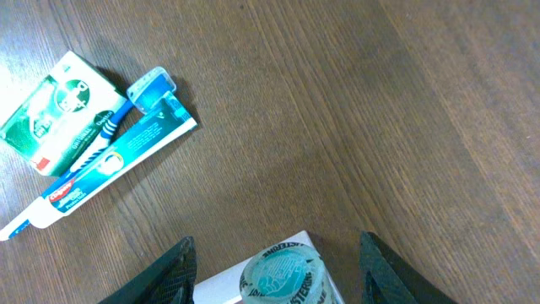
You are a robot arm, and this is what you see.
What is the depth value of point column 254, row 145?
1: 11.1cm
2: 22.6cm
2
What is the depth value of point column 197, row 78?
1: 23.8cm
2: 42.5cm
1
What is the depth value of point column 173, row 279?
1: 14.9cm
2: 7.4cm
2
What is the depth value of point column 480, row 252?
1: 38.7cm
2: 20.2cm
2
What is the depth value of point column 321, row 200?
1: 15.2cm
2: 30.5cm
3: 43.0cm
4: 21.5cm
4
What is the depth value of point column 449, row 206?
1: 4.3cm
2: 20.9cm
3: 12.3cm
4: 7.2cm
2
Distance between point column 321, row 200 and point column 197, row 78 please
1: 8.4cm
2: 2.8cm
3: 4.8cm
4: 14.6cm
4
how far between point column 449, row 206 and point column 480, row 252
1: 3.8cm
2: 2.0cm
1
